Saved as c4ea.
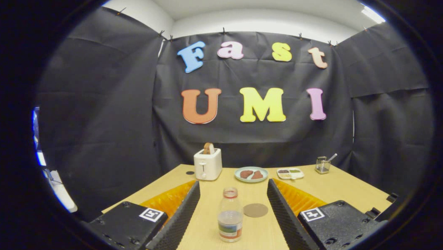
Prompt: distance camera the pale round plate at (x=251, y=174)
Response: 757 millimeters

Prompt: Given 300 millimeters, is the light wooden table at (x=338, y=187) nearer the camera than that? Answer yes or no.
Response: No

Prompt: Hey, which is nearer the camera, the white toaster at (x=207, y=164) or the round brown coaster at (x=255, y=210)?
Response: The round brown coaster

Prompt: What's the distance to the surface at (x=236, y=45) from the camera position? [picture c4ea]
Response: 1059 millimeters

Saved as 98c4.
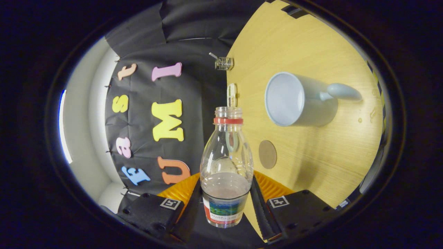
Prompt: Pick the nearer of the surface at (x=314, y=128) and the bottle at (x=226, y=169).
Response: The bottle at (x=226, y=169)

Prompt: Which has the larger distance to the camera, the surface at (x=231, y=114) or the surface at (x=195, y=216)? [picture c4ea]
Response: The surface at (x=231, y=114)

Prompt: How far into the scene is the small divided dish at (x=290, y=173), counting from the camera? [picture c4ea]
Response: 690 millimeters

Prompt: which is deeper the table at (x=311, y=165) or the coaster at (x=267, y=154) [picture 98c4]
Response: The coaster

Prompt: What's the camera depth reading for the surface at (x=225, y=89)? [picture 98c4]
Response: 830 millimeters

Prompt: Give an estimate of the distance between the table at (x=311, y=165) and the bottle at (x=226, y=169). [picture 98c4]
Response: 182 millimeters

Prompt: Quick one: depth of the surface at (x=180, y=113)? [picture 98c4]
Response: 822 millimeters

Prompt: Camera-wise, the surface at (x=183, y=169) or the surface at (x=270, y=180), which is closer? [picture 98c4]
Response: The surface at (x=270, y=180)

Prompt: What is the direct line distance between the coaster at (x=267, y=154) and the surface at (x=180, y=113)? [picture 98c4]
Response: 718 millimeters

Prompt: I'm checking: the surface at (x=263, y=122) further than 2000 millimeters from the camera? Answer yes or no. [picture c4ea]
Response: No

